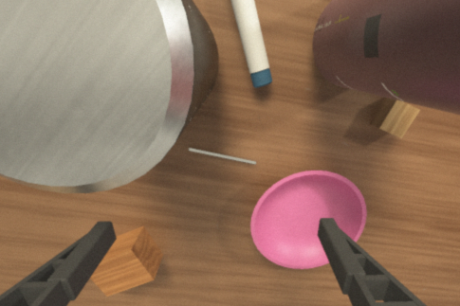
Prompt: In tool terms, how much left/right and up/down until the tool tip points at the block at (395, 117)? In inches, please. Round it.
Response: right 4 in and up 1 in

Prompt: Operator question: is the bowl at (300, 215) on the right of the gripper? Return a boolean.
Response: true

Prompt: What is the marker's position relative to the fingertips, in the tool frame? In inches, please. Round it.
Response: right 1 in, up 3 in and forward 3 in

Prompt: Using the camera on the wrist, should the hand be nudged up or down to point right at the can at (71, 69)?
Response: up

